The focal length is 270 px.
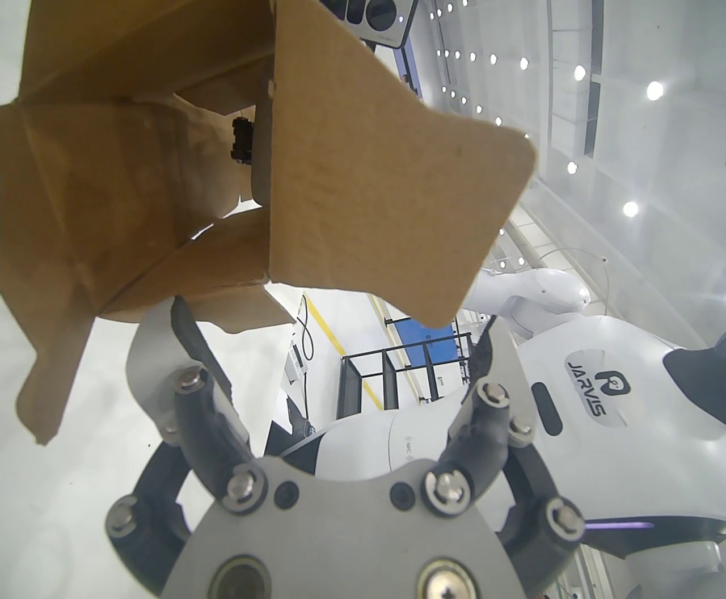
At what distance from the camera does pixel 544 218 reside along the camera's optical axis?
4.636 metres

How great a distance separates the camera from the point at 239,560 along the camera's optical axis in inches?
1.85

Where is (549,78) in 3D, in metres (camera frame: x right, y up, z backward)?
(2.941, 3.266, -3.614)

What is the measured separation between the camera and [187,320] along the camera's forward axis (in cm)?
9.7

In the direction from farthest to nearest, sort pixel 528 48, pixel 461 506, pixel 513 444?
pixel 528 48
pixel 513 444
pixel 461 506

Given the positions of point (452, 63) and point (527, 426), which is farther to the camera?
point (452, 63)

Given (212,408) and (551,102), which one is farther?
(551,102)

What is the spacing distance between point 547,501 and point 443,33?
24.279 feet

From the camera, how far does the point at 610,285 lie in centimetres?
374.7

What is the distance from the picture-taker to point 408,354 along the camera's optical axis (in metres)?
3.722

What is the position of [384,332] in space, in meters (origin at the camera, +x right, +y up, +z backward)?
(0.562, -0.427, -4.091)

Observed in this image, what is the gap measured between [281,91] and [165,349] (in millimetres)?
77

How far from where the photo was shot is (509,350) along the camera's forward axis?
0.326ft

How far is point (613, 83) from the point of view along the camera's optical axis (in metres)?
2.831

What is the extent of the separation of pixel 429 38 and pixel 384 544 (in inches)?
283.67

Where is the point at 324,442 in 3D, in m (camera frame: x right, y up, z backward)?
(-0.051, -0.309, -0.603)

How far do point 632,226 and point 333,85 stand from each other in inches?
197.17

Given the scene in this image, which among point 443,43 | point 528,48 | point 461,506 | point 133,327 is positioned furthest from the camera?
point 443,43

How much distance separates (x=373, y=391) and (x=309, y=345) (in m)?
1.400

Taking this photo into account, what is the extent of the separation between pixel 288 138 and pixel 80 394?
0.274 m

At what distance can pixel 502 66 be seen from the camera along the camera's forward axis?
14.240 feet

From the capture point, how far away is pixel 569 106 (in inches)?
139.44
